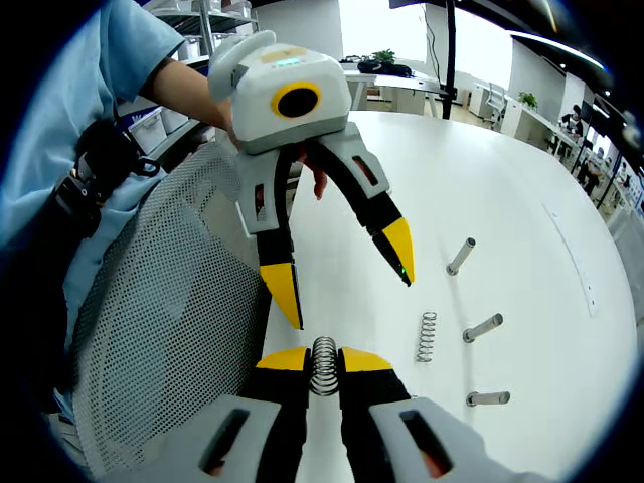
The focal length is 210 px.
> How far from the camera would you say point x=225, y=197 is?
around 24.0 cm
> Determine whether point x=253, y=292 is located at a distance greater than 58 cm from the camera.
nope
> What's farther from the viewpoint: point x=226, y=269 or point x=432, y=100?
point x=432, y=100
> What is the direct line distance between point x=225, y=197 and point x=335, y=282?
around 17.0 cm
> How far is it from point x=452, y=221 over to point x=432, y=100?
around 251.5 cm
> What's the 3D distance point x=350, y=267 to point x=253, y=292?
around 12.7 cm
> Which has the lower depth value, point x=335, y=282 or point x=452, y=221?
point x=335, y=282
